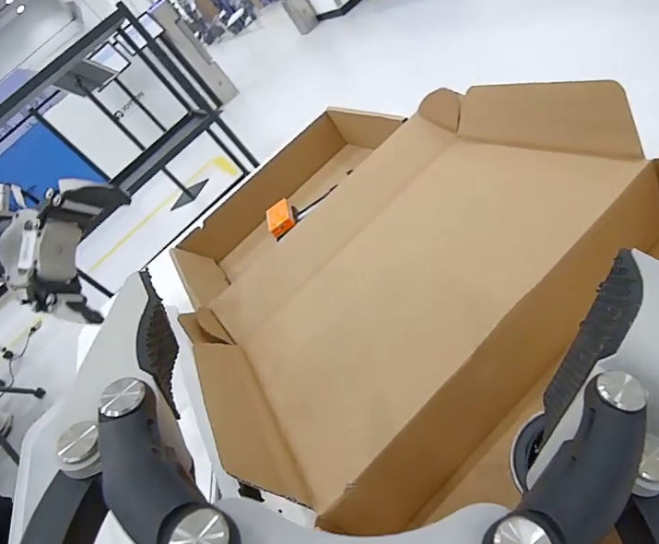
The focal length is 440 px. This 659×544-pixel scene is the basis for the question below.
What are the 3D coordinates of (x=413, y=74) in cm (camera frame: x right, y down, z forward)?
(44.2, -112.1, 237.6)

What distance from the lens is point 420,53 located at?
249.4 centimetres

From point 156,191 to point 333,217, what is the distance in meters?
3.138

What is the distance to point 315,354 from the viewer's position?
0.353 metres

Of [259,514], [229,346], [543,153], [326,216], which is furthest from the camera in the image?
[326,216]

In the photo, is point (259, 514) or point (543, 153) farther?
point (543, 153)

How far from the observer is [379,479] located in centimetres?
25.9

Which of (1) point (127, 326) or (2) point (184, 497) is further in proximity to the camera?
(1) point (127, 326)

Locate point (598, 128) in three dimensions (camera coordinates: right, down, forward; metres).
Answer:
(0.188, -0.101, 0.283)

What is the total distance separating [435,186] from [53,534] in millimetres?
377

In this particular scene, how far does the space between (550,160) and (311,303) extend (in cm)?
23.5

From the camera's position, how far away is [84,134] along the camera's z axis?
3610 millimetres

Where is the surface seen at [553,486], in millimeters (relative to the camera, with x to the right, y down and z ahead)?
(34, 34, 67)

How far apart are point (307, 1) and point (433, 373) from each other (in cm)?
413.7

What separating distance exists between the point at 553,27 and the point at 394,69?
100.7 cm

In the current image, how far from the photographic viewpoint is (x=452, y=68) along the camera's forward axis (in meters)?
2.143

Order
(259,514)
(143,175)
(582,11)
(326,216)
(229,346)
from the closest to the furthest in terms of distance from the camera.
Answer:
(259,514) < (229,346) < (326,216) < (143,175) < (582,11)

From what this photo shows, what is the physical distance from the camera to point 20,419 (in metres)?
2.247

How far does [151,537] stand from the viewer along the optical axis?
2.61 inches

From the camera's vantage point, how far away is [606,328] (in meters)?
0.088

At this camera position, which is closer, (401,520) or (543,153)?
(401,520)

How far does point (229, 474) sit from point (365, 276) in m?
0.183

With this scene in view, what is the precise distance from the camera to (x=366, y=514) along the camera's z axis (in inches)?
10.35
